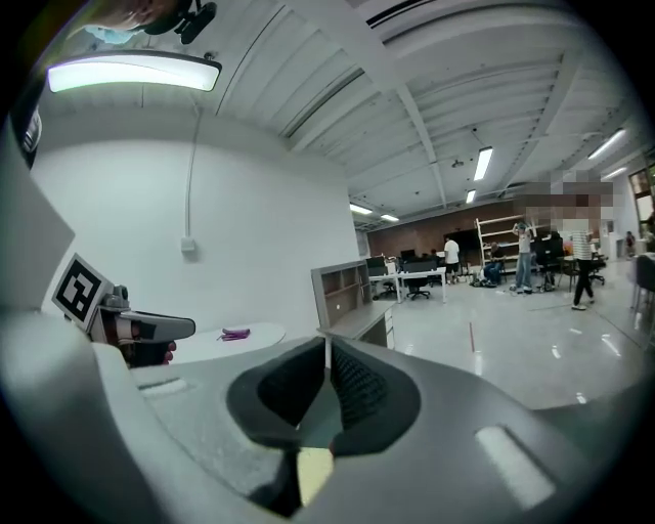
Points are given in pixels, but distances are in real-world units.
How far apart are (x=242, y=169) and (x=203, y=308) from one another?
1.133 meters

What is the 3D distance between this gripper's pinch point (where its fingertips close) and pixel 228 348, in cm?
77.5

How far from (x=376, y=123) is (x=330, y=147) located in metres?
0.670

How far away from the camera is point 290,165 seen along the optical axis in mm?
1485

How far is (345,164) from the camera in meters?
2.211

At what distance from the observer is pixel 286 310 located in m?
1.293

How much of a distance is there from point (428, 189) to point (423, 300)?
2.842m

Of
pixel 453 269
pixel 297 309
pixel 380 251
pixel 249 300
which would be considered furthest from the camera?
pixel 380 251

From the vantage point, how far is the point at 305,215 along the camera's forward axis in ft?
5.177

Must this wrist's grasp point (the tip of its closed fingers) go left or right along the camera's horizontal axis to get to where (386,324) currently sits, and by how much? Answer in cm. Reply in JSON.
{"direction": "right", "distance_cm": 69.5}

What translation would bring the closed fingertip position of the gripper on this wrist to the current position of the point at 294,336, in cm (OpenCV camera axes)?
(-30.2, 61.2, 120.4)

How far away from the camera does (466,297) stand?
9.664ft

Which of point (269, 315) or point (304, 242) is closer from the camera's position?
point (269, 315)

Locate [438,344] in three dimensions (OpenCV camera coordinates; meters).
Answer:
(1.518, 1.127, 1.731)

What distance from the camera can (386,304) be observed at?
6.214ft

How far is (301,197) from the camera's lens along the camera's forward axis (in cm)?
155.9

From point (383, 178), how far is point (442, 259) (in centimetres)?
354.8

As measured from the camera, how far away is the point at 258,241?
3.875 ft

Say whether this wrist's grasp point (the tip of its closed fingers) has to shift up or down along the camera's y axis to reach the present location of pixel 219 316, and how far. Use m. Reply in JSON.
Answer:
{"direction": "down", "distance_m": 0.317}

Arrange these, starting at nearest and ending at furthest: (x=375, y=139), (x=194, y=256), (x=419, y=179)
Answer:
(x=194, y=256) < (x=375, y=139) < (x=419, y=179)

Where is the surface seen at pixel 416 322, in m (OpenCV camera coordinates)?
(1.604, 1.103, 2.522)

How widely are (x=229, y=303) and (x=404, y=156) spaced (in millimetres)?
2975

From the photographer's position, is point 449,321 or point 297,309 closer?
point 297,309

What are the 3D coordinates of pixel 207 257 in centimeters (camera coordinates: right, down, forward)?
(-82.0, -3.6, 89.5)

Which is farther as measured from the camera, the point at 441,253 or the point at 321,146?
the point at 441,253

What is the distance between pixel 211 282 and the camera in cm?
89.9

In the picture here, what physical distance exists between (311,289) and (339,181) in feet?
5.227
